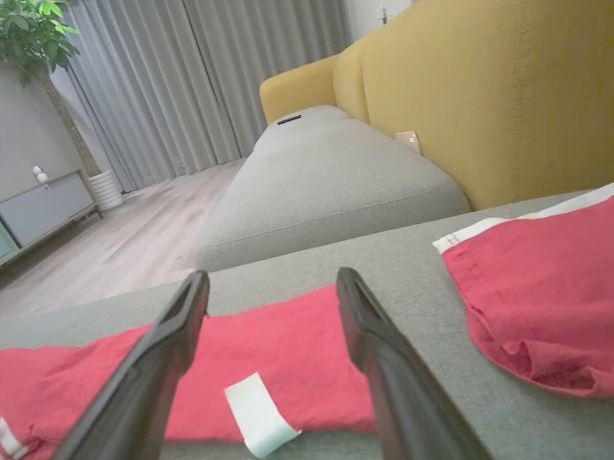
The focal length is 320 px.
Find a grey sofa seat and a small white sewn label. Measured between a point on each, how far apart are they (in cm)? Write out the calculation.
Grey sofa seat: at (333, 185), depth ~ 65.2 cm
Small white sewn label: at (266, 430), depth ~ 18.5 cm
Offset in the image plane ~ 27.8 cm
Depth offset = 65.2 - 18.5 = 46.7 cm
Straight-line distance = sqrt(offset in the image plane**2 + depth offset**2) = sqrt(27.8**2 + 46.7**2) = 54.3 cm
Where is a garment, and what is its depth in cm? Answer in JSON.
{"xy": [564, 272], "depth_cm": 18.6}
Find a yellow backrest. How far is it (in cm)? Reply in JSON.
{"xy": [530, 81], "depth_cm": 41.8}
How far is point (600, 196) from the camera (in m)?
0.23
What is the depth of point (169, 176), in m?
3.92
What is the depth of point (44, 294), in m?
1.68
